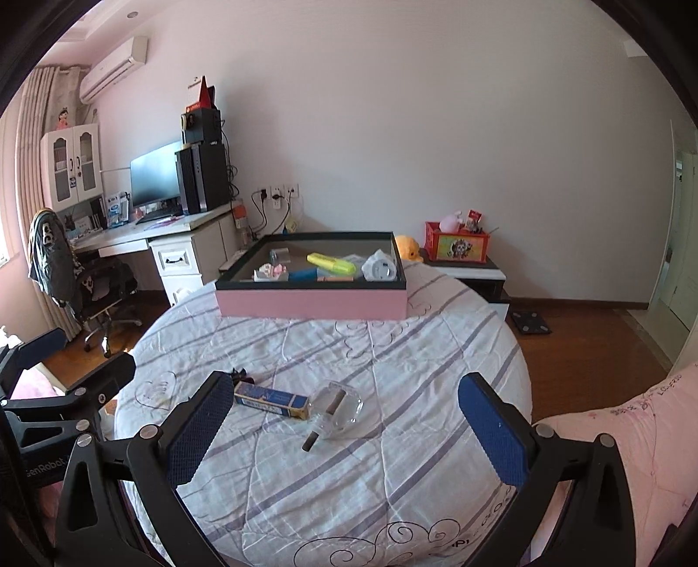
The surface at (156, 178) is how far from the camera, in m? about 1.300 m
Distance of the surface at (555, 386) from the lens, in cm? about 99.8 cm
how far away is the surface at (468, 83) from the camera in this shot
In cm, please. about 102.7 cm
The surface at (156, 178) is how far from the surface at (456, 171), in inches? about 72.8 in
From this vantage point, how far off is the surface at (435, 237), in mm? about 1306 mm
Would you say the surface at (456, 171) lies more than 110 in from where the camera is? no
